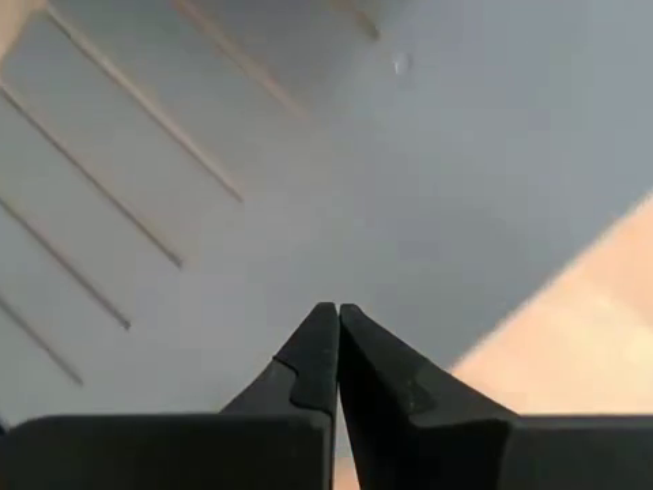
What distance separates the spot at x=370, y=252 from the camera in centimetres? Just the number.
15.0
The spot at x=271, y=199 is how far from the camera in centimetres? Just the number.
15.0
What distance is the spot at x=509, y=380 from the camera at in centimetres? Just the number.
14.8
